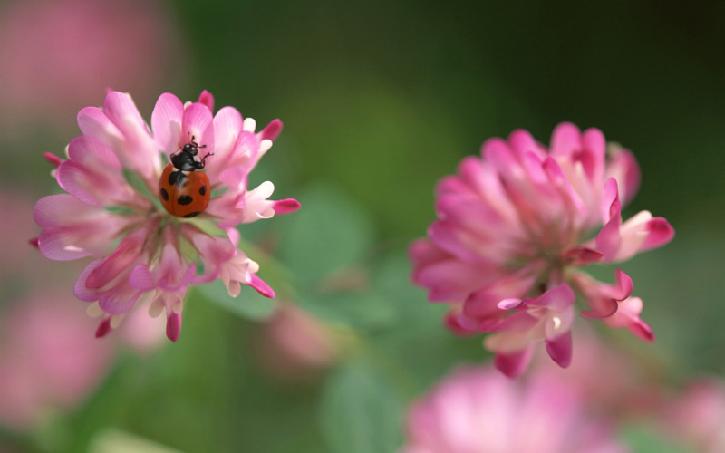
Input: Would you mind estimating how wide the cluster of petals at pixel x=536, y=242 is, in centimetres?
Output: 2.3 cm
Input: Tell me how far into the scene the ladybug red shell at pixel x=185, y=183 sits, measured from the camera. (in centimetres)
Output: 9.4 cm
Input: The magenta clover flower at pixel x=139, y=215 width, in centimetres?
Output: 2.2 cm
Input: What distance is the cluster of petals at pixel x=536, y=242 from the camera at, in centimetres?
Output: 10.7 cm
